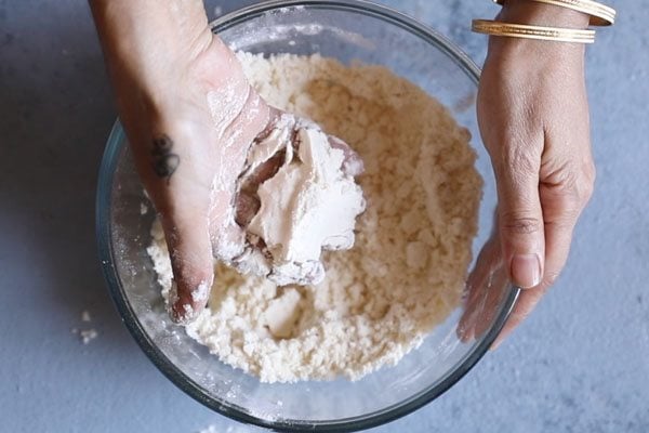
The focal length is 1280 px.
> What's the z-distance of the gold bangle at x=532, y=31 from the camera?
673mm
> Measure how far the portion of dough at x=299, y=200 and the gold bangle at x=532, y=31 are from each other.
155mm
> From this vantage point, how far off is the crumbly dough at x=385, y=246?
742mm
> how far is the crumbly dough at x=385, y=246 from the spot at pixel x=421, y=289 in real life
33mm
